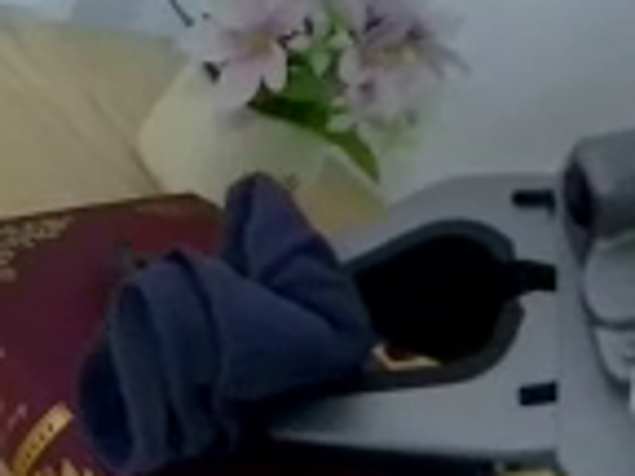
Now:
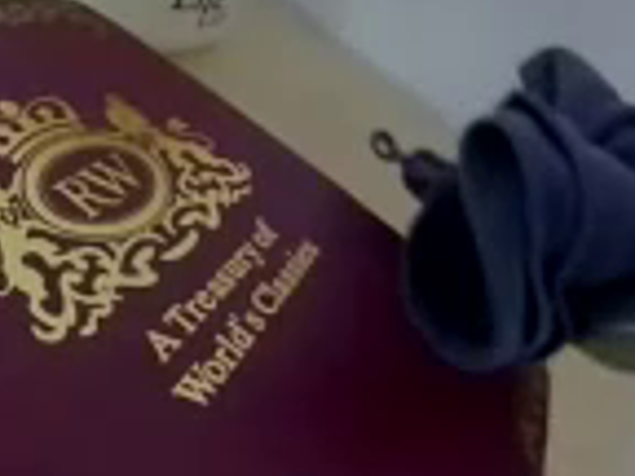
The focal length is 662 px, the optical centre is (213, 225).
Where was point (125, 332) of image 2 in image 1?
hidden
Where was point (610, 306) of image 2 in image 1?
moved
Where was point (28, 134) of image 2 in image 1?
hidden
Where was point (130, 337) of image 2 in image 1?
hidden
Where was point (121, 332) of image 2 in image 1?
hidden
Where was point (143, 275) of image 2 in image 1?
hidden
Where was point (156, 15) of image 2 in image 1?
hidden
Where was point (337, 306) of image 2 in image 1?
hidden
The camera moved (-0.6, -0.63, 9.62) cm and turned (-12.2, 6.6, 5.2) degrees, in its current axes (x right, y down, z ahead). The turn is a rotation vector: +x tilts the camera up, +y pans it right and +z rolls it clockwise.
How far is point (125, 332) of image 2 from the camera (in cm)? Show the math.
Match in image 1: hidden, so can't triangulate
Estimated depth ≈ 13.9 cm
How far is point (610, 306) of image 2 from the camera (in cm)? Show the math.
Match in image 1: it moved, so can't triangulate
Estimated depth ≈ 16.1 cm
